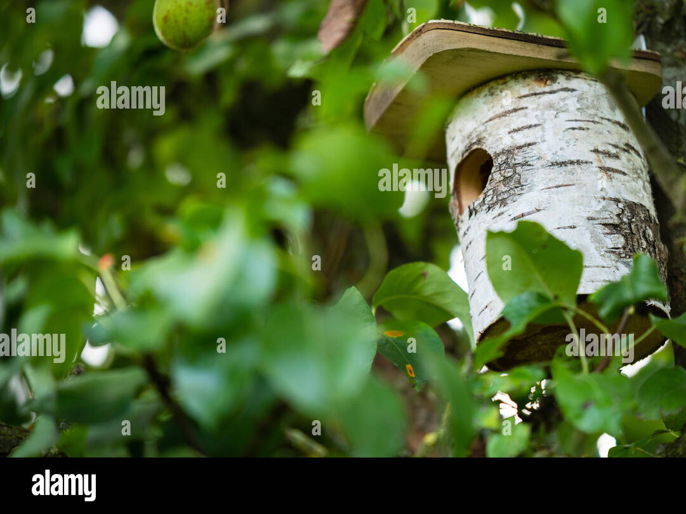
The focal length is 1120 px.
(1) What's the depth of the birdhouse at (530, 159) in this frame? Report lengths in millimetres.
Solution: Around 745 millimetres.
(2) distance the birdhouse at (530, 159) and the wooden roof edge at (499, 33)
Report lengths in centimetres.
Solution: Around 8.7 centimetres.
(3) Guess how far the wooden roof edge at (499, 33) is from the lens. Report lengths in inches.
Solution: Around 29.6 inches.
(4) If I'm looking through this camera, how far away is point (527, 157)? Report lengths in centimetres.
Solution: Around 74.7 centimetres.
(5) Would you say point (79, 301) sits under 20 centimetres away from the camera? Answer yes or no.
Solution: No.
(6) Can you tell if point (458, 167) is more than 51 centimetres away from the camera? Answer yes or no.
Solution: Yes.
